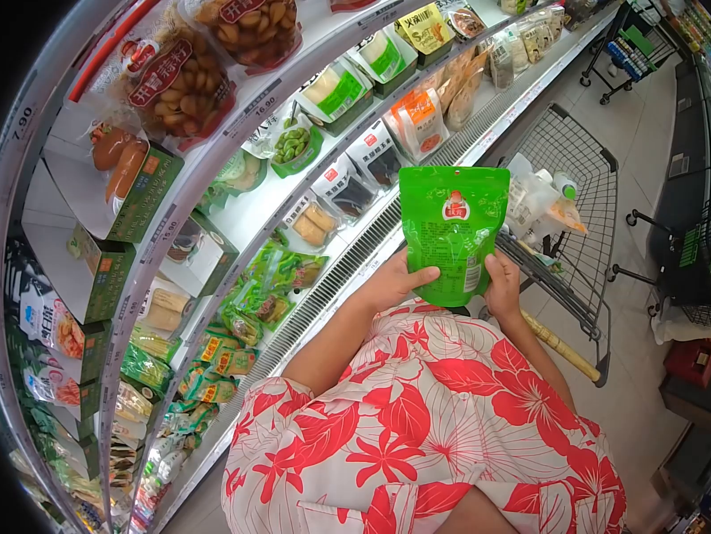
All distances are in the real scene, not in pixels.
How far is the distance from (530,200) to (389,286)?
2.298ft

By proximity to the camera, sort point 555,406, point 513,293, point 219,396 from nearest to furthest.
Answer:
point 555,406, point 513,293, point 219,396

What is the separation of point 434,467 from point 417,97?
3.025 ft

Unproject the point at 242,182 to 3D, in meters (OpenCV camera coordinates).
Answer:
(-0.254, -0.188, 0.554)

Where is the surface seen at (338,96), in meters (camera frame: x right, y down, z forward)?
(-0.047, -0.363, 0.503)

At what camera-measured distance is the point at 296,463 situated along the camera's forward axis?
182mm

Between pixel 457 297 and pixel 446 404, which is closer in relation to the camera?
pixel 446 404

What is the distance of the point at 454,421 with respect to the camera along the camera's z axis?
0.656 feet

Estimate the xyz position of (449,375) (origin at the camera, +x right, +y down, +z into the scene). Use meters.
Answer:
(0.102, 0.121, 0.275)

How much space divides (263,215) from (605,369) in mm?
883

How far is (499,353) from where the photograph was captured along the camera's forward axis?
1.010ft

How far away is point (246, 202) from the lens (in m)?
0.614

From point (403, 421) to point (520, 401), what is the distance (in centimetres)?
12.8

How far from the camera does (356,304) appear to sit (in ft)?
1.295

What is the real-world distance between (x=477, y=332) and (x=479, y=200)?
187 mm

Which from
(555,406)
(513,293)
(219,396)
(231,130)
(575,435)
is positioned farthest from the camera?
(219,396)

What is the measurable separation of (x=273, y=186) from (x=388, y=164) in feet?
1.431

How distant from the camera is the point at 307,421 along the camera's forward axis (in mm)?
226

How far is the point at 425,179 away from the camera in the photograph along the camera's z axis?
12.91 inches

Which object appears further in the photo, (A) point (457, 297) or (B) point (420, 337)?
(A) point (457, 297)

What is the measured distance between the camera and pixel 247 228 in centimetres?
60.9

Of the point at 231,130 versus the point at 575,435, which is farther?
the point at 231,130

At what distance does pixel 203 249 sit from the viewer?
61.8 cm
